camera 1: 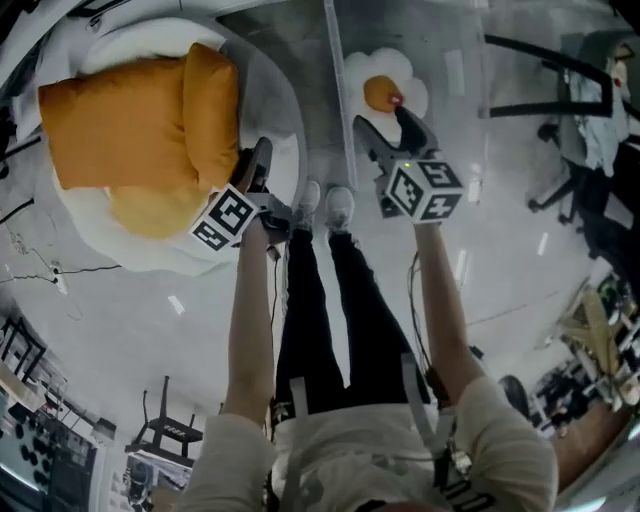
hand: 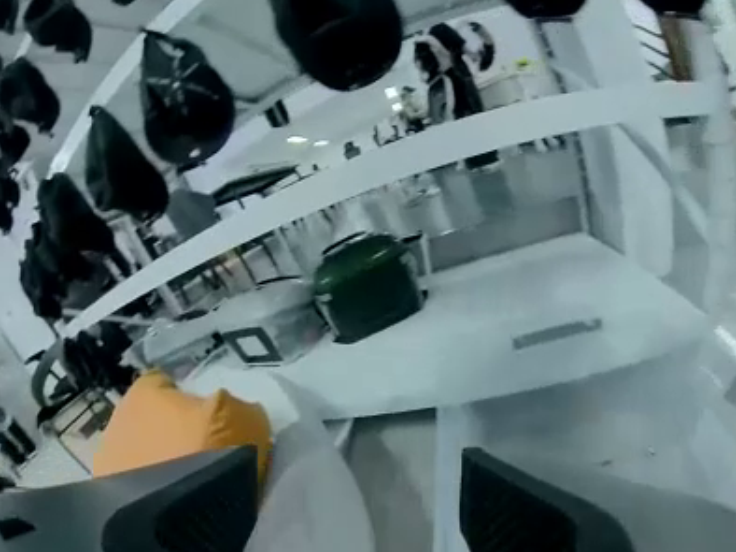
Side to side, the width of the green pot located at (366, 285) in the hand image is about 11.2in.
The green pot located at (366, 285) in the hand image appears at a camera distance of 30.0in.
